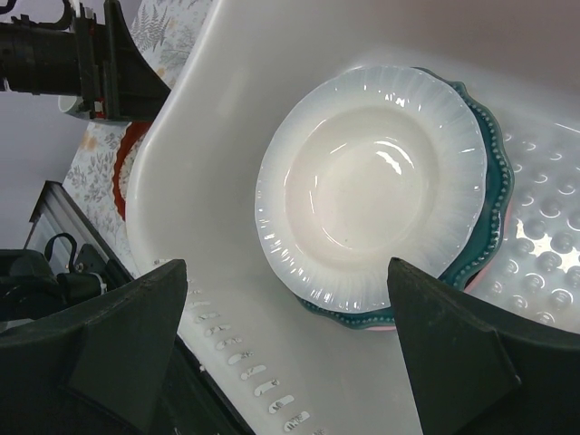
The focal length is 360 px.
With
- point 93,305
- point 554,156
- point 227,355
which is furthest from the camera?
point 554,156

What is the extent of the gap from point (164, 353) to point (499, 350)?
0.102 meters

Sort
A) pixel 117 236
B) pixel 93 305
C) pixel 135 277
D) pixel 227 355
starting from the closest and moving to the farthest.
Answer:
pixel 93 305
pixel 227 355
pixel 135 277
pixel 117 236

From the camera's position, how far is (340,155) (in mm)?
299

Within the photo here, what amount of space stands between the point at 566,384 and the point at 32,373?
8.6 centimetres

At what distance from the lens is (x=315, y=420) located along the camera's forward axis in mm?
181

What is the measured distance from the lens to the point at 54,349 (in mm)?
66

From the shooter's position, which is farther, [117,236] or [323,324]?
[117,236]

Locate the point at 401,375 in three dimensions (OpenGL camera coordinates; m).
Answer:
(0.091, -0.125, -0.287)

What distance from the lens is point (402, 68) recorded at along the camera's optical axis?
0.824ft

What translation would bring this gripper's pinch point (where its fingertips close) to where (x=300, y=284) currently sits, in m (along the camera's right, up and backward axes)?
(0.009, -0.029, -0.124)

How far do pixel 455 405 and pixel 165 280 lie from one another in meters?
0.094

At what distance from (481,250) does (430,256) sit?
0.110ft

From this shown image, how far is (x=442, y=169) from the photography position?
0.228m

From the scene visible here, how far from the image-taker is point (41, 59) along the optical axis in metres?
0.290

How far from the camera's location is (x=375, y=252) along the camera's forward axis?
261 mm

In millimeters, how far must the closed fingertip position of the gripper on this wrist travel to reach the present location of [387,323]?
118

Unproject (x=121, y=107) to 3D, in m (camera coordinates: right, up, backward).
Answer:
(-0.155, 0.105, -0.325)

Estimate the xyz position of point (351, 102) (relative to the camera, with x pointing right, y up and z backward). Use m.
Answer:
(0.048, 0.093, -0.278)

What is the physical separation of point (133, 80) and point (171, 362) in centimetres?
32.6

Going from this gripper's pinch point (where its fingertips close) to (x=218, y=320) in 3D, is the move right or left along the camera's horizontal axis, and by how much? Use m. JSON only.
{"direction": "left", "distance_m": 0.044}

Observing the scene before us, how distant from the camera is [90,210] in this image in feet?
1.979

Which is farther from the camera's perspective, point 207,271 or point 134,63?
point 134,63

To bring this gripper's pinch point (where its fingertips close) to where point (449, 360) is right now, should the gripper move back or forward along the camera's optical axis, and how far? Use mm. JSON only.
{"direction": "back", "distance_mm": 59}

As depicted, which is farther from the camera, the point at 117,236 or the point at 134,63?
the point at 117,236

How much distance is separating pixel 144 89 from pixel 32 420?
32.7cm

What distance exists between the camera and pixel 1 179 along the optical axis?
0.646m
